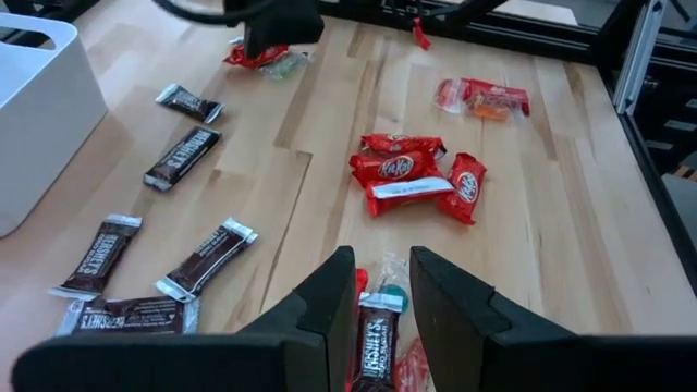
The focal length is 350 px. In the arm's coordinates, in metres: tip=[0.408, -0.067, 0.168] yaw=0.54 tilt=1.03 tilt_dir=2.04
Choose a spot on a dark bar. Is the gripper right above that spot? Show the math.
Dark bar: at (374, 333)
Going straight down, the gripper lands at: (336, 381)
Gap right in the picture ~ 0.023 m
Gap up in the picture ~ 0.026 m
Picture right, in the arm's axes = (cos(yaw), sin(yaw)) = (cos(0.54), sin(0.54)) = (0.858, 0.514)
Picture up, in the arm's axes = (-sin(yaw), cos(yaw)) = (-0.514, 0.858)
Move = gap right * picture right + gap up * picture up = 0.023 * (0.858, 0.514) + 0.026 * (-0.514, 0.858) = (0.006, 0.034) m
Target = tip + move = (0.408, -0.067) + (0.006, 0.034) = (0.414, -0.033) m
Distance to move = sqrt(0.006**2 + 0.034**2) = 0.035 m
Lined up (within 0.02 m)? 0.035 >= 0.02, so no
